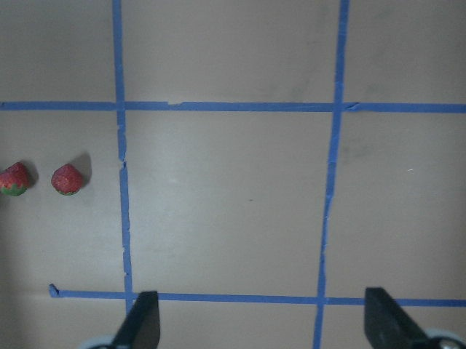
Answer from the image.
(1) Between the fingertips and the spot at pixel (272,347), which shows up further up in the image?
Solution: the fingertips
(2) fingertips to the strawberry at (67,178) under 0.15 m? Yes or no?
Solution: no
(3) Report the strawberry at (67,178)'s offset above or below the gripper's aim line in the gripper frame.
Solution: 0.032 m up
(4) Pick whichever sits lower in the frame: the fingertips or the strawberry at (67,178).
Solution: the fingertips
